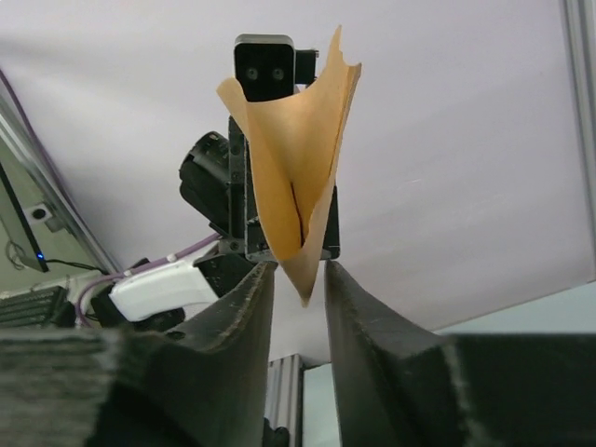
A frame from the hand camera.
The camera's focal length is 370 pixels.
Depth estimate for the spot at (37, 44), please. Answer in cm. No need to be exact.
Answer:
66 cm.
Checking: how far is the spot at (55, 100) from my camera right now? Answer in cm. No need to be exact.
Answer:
70 cm.
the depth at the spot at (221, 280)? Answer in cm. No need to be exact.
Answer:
36 cm.
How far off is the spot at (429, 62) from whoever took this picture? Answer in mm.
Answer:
648 mm.
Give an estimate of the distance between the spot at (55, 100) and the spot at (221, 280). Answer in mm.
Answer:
597 mm.
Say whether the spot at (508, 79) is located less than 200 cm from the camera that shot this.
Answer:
Yes.
